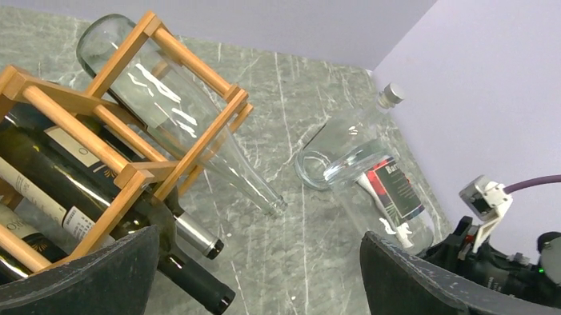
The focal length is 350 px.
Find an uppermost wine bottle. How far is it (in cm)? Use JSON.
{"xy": [154, 88], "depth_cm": 38.5}
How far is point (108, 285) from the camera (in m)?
0.104
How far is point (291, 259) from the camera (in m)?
0.583
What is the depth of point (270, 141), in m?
0.695
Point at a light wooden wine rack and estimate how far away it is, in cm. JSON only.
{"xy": [147, 171], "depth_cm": 27.4}
